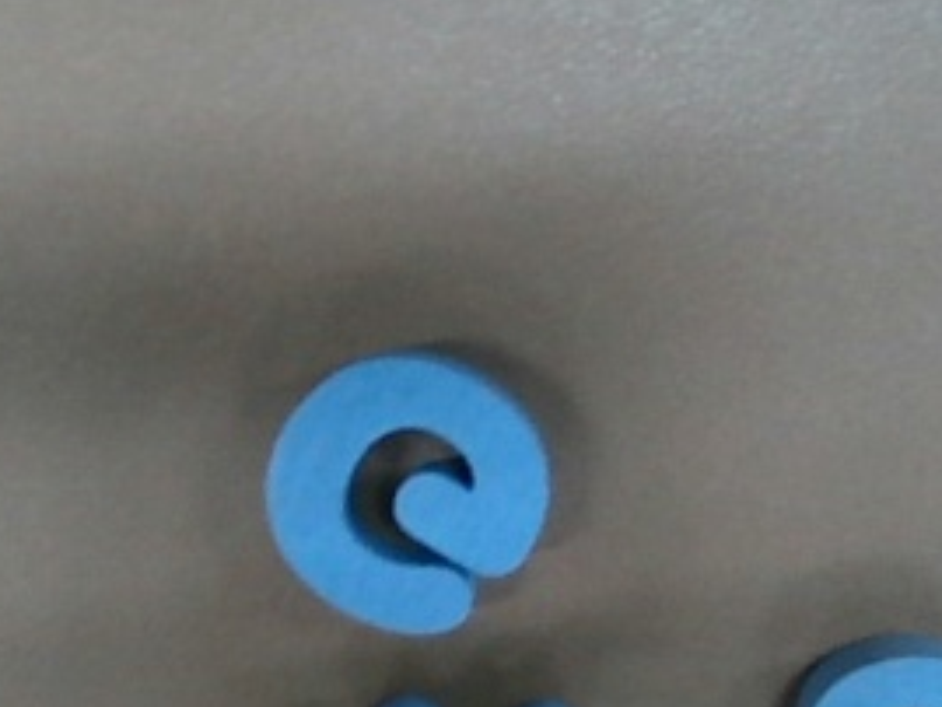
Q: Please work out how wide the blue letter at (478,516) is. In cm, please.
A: Approximately 3.2 centimeters.
